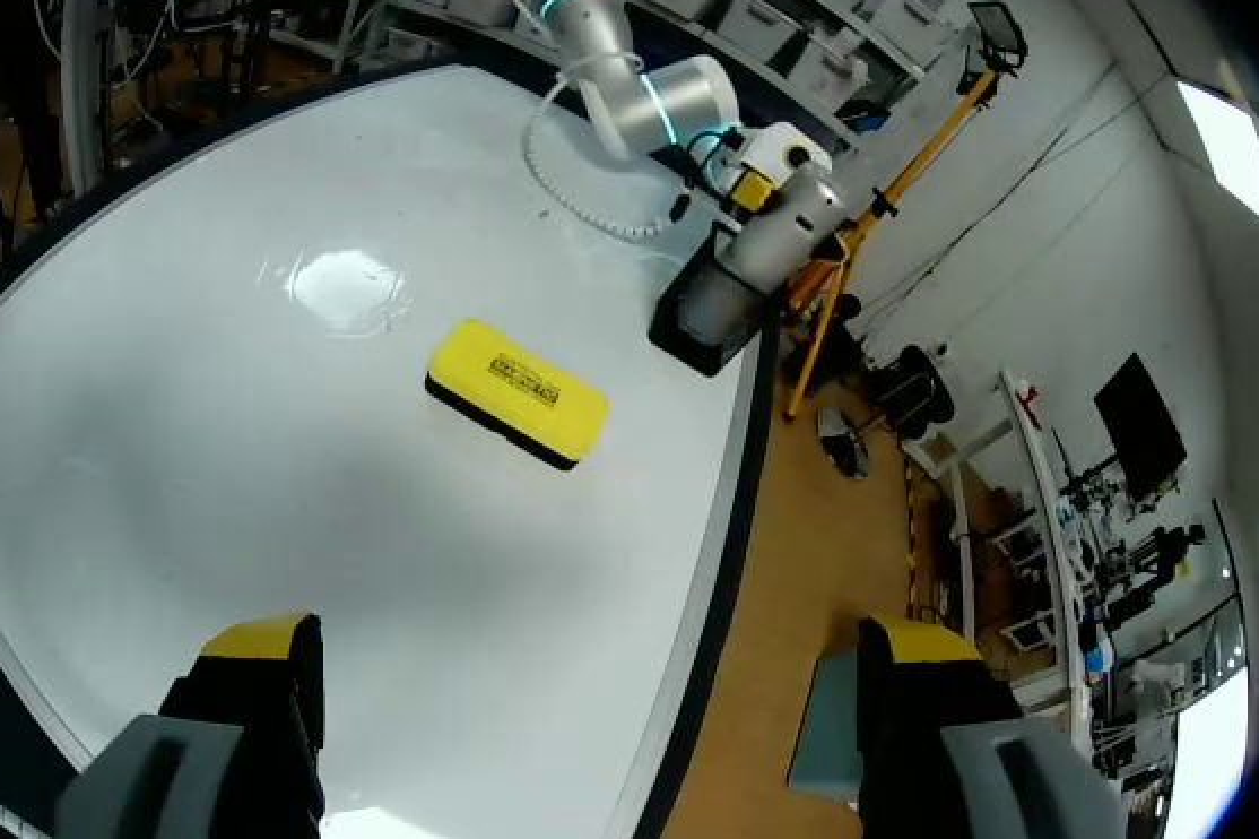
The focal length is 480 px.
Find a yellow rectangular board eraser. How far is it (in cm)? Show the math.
Location: (484, 374)
Opposite edges: (438, 347), (596, 440)
Apparent size = sqrt((596 - 438)^2 + (440 - 347)^2) = 183 px
Actual size: about 11.0 cm
Depth = focal length * actual size / apparent size = 480 * 11.0 / 183 = 28.9 cm
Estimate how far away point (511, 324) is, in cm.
34.4
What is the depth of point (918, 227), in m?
1.907
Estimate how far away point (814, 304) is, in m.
2.040
